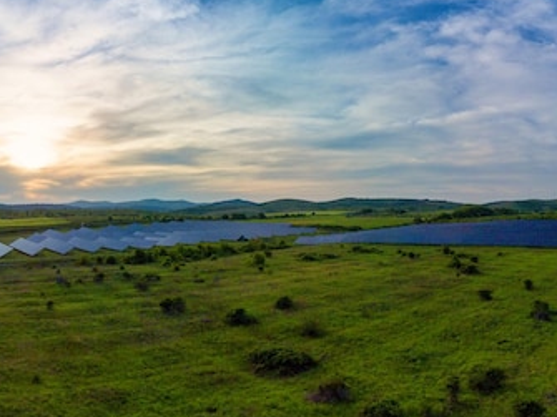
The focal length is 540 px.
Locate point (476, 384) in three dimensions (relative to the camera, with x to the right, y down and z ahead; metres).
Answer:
(13.69, 12.23, 37.03)

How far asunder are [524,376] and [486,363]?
3.09 meters

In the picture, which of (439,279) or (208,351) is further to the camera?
(439,279)

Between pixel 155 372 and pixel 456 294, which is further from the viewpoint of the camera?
pixel 456 294

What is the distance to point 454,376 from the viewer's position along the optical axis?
3900 centimetres

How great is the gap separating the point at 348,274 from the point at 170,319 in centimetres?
3063

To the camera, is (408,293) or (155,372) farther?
(408,293)

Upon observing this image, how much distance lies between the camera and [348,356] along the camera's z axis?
43.9 meters

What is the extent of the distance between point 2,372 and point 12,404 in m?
5.77

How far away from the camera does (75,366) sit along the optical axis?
41111mm

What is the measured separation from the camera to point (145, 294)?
208 feet

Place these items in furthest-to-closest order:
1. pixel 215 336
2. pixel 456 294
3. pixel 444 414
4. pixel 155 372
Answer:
pixel 456 294 → pixel 215 336 → pixel 155 372 → pixel 444 414

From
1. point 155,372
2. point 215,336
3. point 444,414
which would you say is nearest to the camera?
point 444,414

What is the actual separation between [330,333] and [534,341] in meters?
17.6

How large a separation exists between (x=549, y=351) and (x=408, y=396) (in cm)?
1555

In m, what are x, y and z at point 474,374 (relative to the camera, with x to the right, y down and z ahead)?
(14.18, 12.06, 38.69)

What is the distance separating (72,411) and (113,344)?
38.8ft

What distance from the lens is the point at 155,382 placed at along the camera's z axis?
38.5m

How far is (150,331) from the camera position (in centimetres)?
4904

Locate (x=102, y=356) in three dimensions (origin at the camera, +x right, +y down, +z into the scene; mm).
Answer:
(-14124, 11921, 43106)

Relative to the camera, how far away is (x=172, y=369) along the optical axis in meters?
41.0

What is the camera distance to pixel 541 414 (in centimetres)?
3211

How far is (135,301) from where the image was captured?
59533 mm
